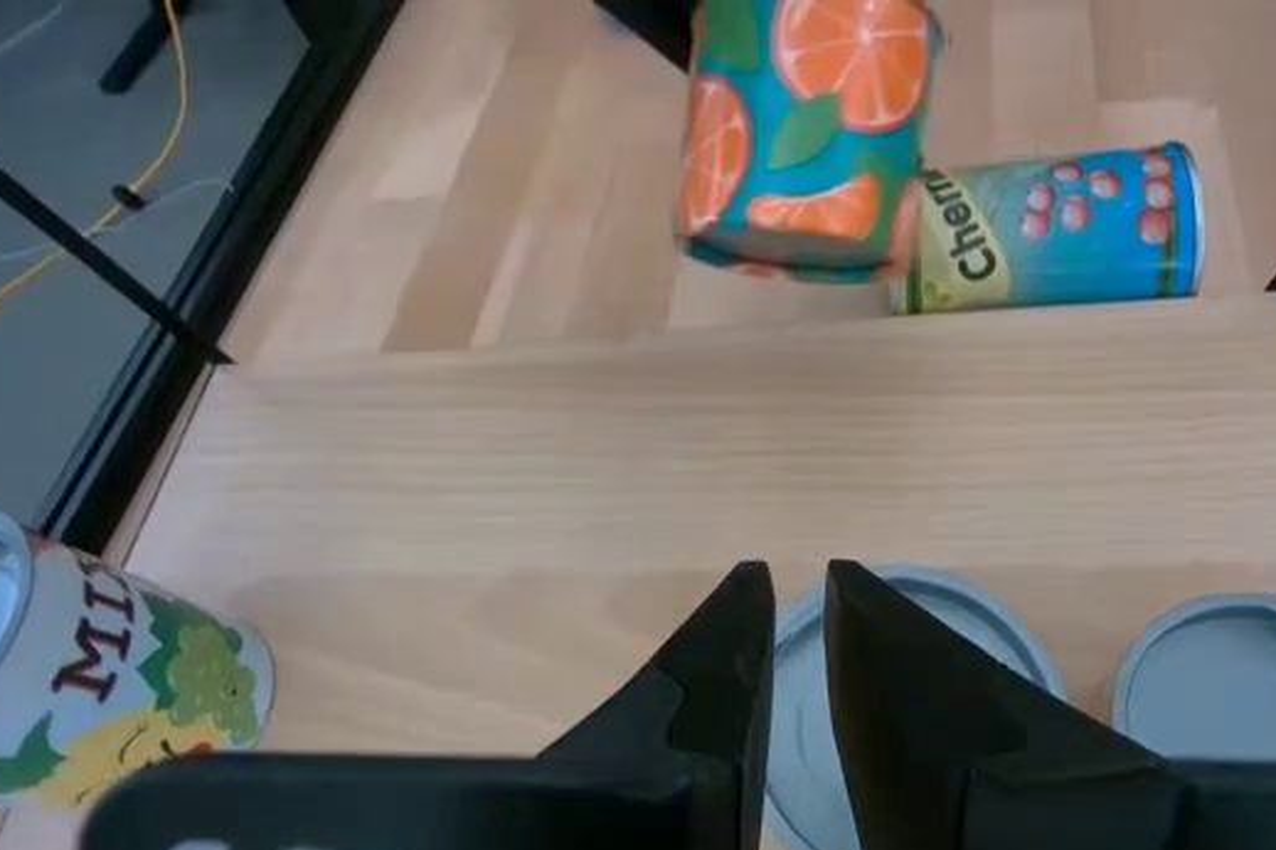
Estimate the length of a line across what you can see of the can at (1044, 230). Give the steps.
Physical size ≈ 4.8 cm
Opposite edges: (1040, 161), (1049, 302)
Size in the image = √((1049 - 1040)² + (302 - 161)²) = 141 px
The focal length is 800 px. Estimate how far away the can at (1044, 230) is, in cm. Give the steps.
Depth = focal length · physical size / size in the image = 800 · 4.8 / 141 = 27.2 cm
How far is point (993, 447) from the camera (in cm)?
24.3
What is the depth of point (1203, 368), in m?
0.243
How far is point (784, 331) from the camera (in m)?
0.281
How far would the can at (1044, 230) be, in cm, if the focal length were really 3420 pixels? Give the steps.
Depth = focal length · physical size / size in the image = 3420 · 4.8 / 141 = 116.4 cm
